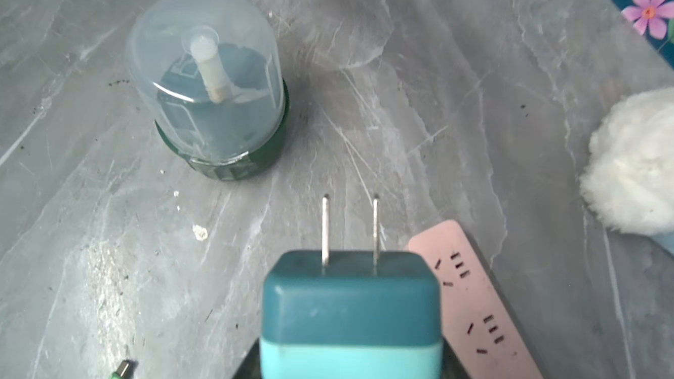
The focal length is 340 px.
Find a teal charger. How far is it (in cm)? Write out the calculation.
Pixel: (352, 315)
Edges: (260, 361), (441, 361)
Apparent span = 441 − 260 = 181 px
Actual span ≈ 3.8 cm
Distance from the camera = focal length × actual span ÷ apparent span = 340 × 3.8 ÷ 181 = 7.1 cm
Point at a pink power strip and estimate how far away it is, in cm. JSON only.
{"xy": [480, 330], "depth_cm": 22.2}
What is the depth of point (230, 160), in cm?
22.4
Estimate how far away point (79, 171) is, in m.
0.268
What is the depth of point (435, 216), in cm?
28.1
